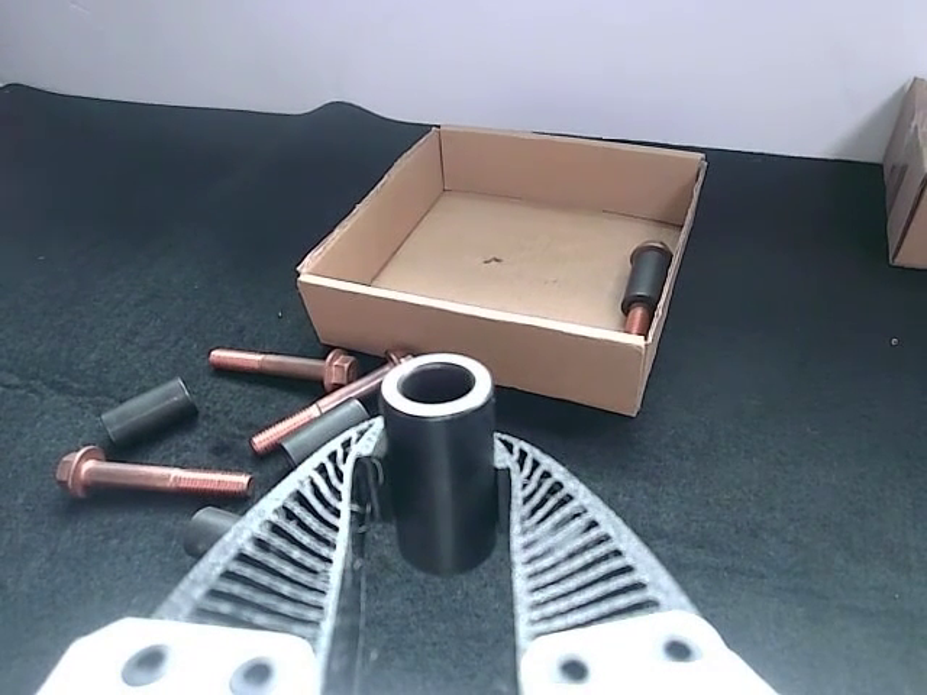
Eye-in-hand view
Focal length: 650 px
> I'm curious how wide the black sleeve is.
A gripper closing on the black sleeve needs an opening of about 2.0 centimeters.
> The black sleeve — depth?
Looking through the camera, the black sleeve is about 11.6 centimeters away.
